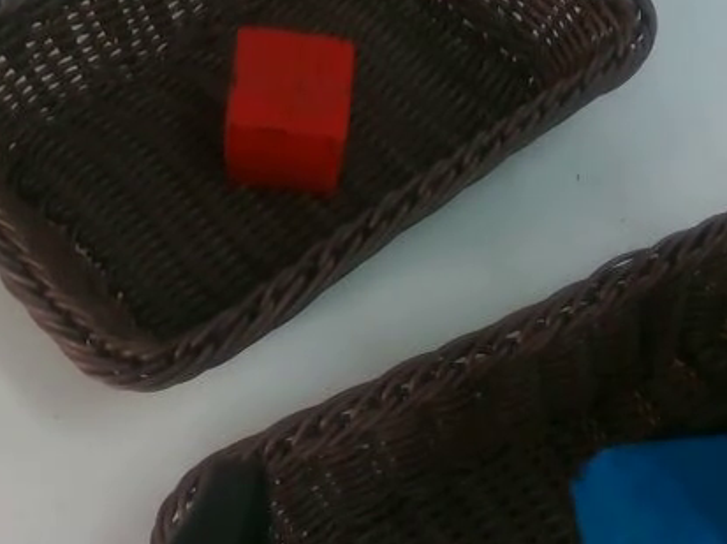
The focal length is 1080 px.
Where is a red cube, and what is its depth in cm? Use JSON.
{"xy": [289, 110], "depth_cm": 43.3}
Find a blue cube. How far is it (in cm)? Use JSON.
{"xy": [682, 523], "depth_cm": 35.4}
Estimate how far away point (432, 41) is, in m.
0.525
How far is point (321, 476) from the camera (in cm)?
38.5
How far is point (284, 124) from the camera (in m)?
0.430
